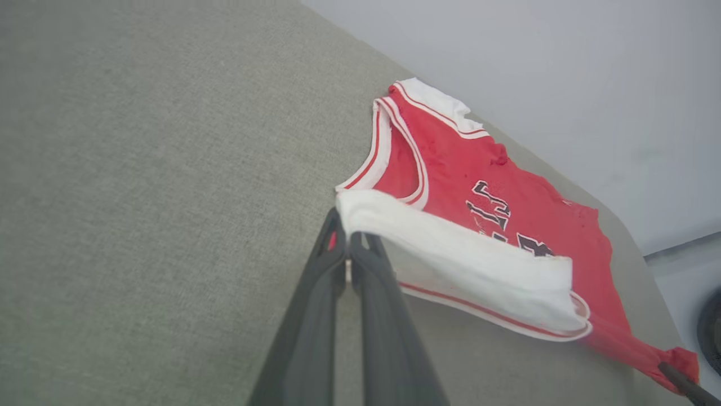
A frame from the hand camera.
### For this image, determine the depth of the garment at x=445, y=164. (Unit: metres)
The garment at x=445, y=164 sits about 0.336 meters away.

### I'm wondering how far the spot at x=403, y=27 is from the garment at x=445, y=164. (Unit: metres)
Estimated: 0.406 meters.

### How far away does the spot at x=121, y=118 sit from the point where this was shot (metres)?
The depth is 0.198 meters.

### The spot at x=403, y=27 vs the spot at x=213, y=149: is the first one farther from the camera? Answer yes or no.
Yes.

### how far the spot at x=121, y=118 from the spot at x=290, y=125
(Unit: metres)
Around 0.127 meters, point to point.

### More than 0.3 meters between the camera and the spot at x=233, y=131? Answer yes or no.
No.

